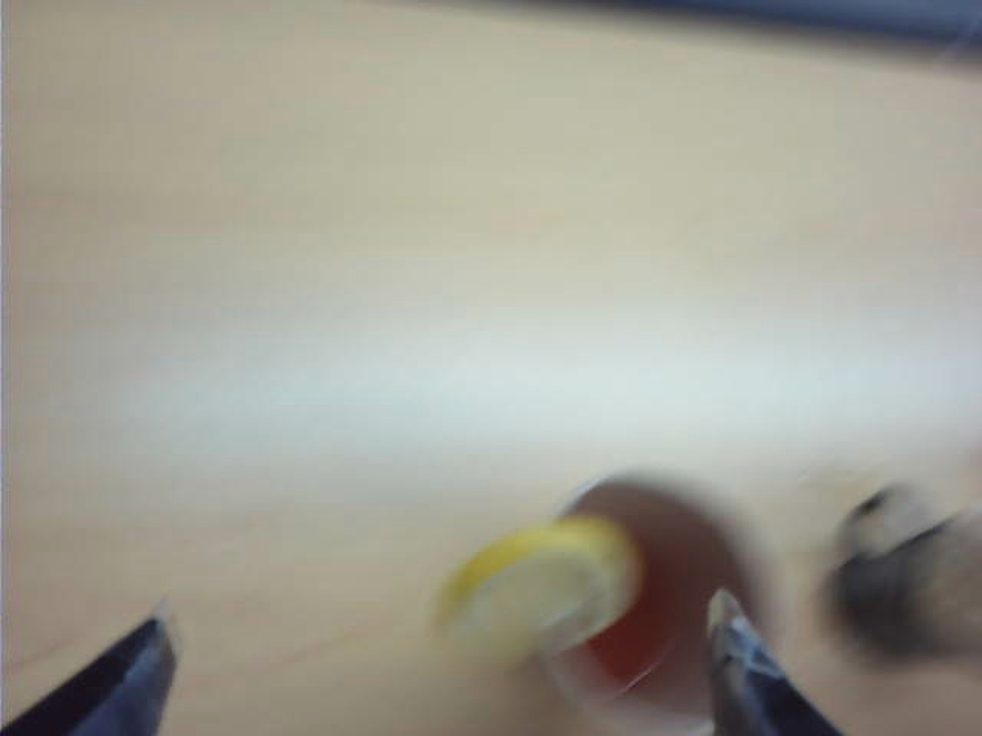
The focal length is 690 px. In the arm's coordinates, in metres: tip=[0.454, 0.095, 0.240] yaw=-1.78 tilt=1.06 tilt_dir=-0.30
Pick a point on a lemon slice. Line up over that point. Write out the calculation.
Lemon slice: at (536, 584)
Spot straight below the gripper: below the image
Gap right in the image ≈ 0.032 m
Gap up in the image ≈ 0.030 m
Image right, in the arm's axes = (cos(yaw), sin(yaw)) = (cos(-1.78), sin(-1.78)) = (-0.208, -0.978)
Image up, in the arm's axes = (-sin(yaw), cos(yaw)) = (0.978, -0.208)
Move = gap right · image right + gap up · image up = 0.032 · (-0.208, -0.978) + 0.030 · (0.978, -0.208) = (0.023, -0.038) m
Target = tip + move = (0.454, 0.095) + (0.023, -0.038) = (0.477, 0.057) m
Distance to move = √(0.023² + (-0.038)²) = 0.044 m
Lined up before the move (within 0.02 m)? 0.044 ≥ 0.02, so no
